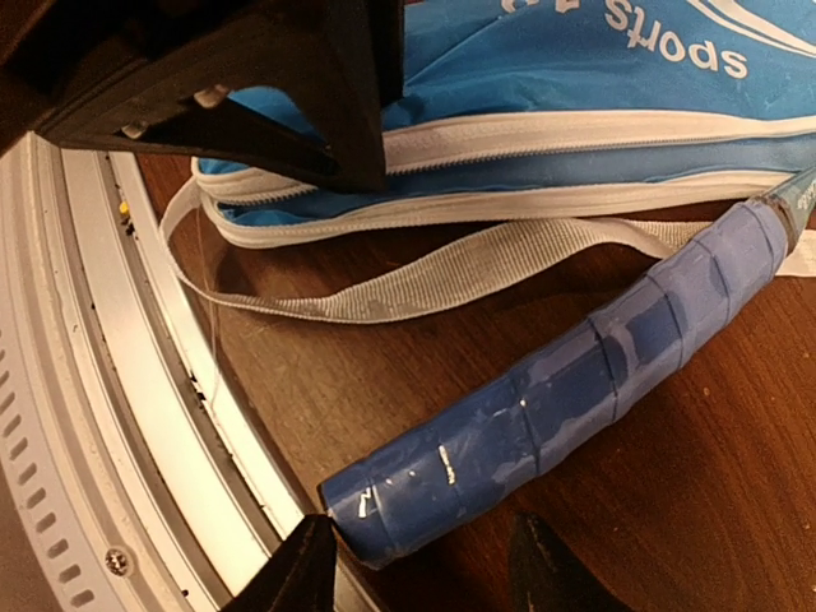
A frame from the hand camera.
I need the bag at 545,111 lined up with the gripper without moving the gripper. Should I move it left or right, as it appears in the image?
left

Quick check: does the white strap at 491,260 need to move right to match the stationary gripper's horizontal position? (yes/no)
No

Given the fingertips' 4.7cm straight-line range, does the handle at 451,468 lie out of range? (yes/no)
No

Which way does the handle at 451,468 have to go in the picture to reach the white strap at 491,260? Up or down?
up

